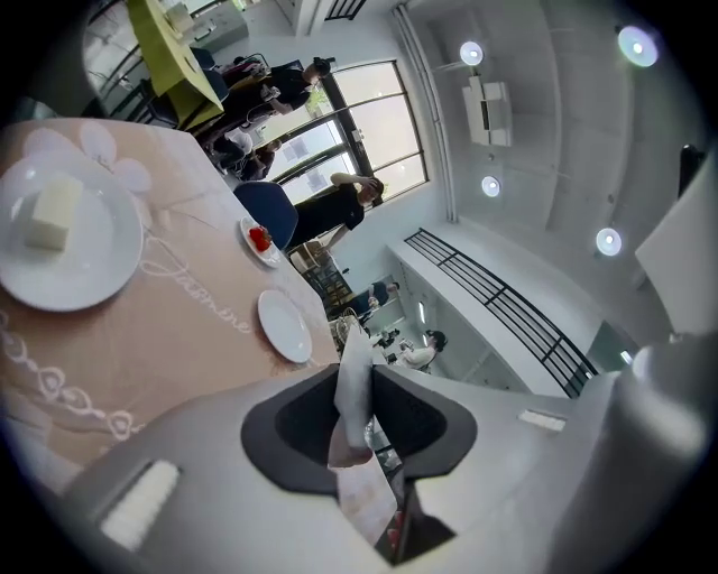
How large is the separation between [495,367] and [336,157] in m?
5.758

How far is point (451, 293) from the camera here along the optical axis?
335.2 centimetres

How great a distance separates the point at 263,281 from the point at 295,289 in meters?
0.152

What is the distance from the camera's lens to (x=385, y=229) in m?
4.603

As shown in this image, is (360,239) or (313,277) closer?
(313,277)

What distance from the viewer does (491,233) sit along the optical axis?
3902 mm

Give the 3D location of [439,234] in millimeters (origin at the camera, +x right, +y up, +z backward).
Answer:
(2395, 1485, -4666)

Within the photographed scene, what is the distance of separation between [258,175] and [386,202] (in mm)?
3082

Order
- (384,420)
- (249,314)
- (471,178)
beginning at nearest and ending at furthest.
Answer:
(384,420) < (249,314) < (471,178)

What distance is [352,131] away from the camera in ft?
9.691

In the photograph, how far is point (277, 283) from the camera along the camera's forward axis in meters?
0.379

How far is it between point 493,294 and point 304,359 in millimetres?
3968

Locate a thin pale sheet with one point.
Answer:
(352, 386)

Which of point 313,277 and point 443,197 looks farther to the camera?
point 443,197

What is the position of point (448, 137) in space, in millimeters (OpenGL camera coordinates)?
(2392, 3950, -3364)

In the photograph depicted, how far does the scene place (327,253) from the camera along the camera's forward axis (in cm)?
379.3

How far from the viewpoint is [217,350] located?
14.2 cm

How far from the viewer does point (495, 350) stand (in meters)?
2.349
